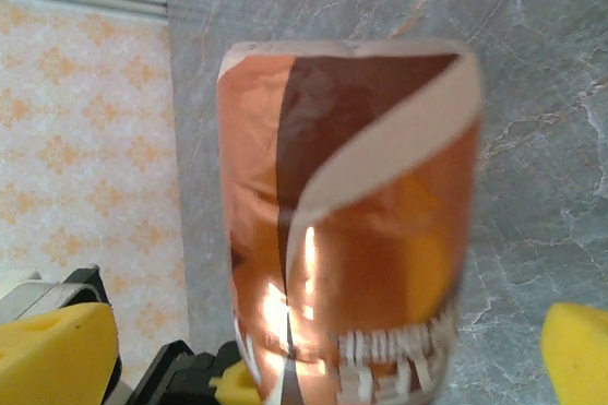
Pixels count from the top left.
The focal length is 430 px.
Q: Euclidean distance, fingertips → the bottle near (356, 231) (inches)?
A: 1.1
